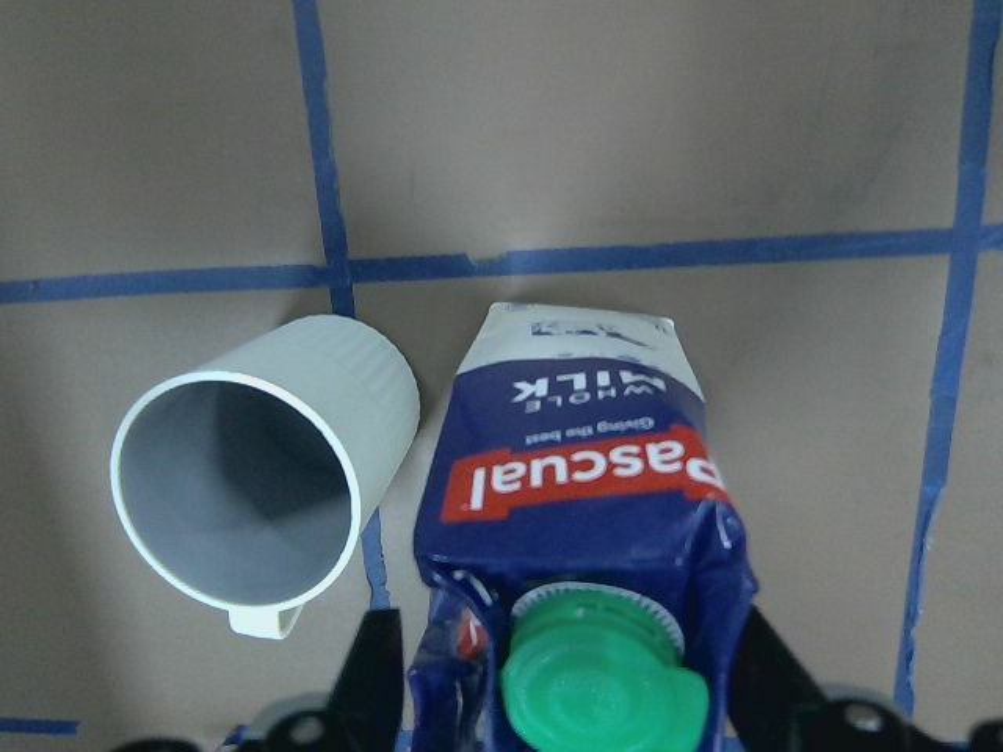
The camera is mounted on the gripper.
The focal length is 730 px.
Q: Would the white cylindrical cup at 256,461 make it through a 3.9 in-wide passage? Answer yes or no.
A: yes
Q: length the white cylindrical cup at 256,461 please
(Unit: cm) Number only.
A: 11.7
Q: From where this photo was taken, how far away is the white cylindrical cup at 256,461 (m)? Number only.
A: 0.300
